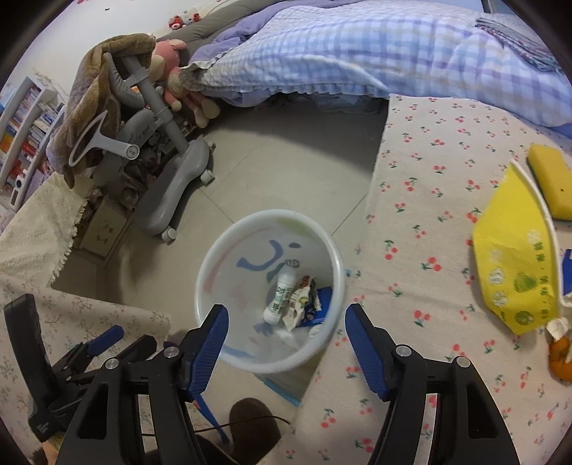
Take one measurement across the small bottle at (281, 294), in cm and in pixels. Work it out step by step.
True size ~ 10.5 cm
Edges: (270, 324), (292, 267)
Size in pixels = sqrt((292 - 270)**2 + (324 - 267)**2) = 61 px
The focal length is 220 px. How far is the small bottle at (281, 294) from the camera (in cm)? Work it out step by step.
Distance from the camera = focal length * true size / size in pixels = 220 * 10.5 / 61 = 37.9 cm
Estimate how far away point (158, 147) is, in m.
1.216
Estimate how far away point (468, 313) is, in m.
0.122
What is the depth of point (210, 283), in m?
0.278
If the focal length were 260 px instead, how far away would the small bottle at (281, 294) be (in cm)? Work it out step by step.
Distance from the camera = focal length * true size / size in pixels = 260 * 10.5 / 61 = 44.8 cm
